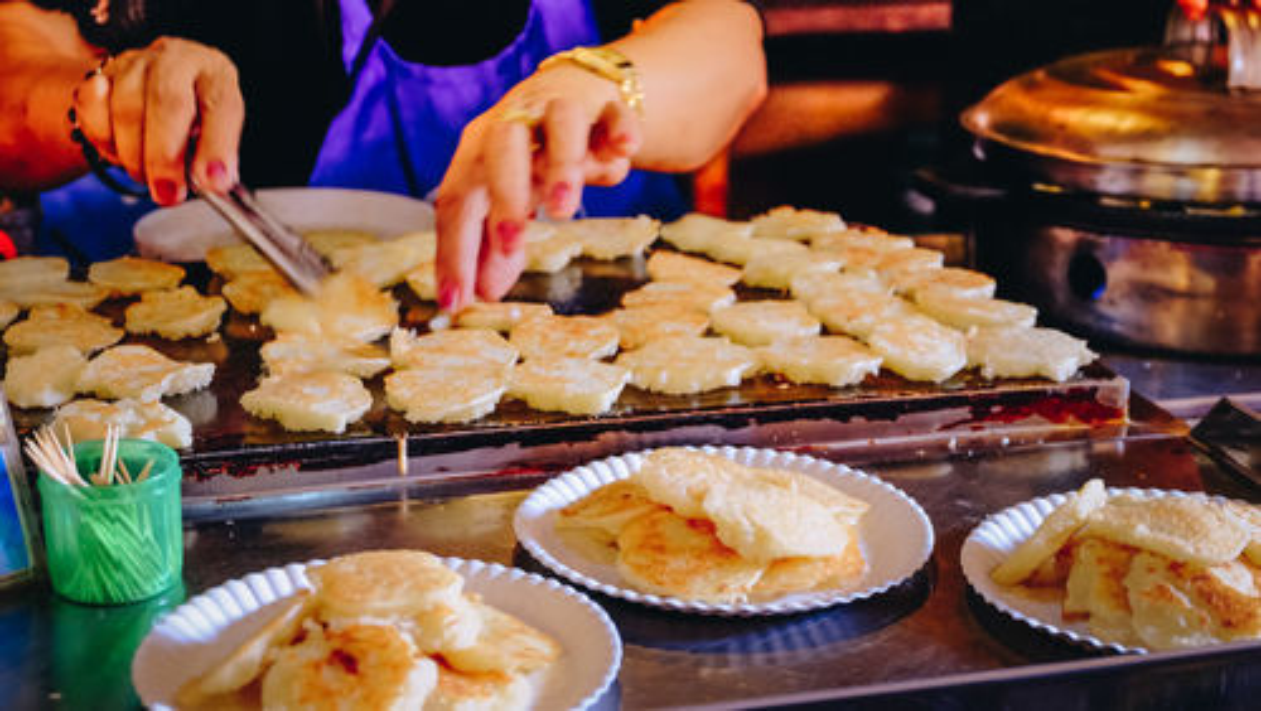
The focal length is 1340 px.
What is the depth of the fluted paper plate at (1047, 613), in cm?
178.7
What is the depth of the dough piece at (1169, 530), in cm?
161.5
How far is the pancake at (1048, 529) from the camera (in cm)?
169.2
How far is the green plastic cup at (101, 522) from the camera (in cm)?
170.3
